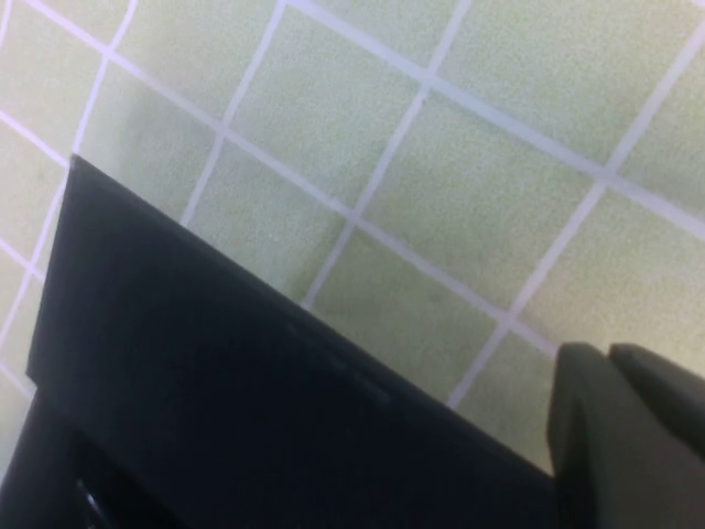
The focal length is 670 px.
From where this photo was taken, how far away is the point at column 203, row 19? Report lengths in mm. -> 189
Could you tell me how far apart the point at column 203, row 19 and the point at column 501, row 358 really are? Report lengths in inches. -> 4.9
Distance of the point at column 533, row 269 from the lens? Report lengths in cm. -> 15.4
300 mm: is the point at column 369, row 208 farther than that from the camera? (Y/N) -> N.
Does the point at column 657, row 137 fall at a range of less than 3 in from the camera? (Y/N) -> N.
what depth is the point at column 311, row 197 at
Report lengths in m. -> 0.178
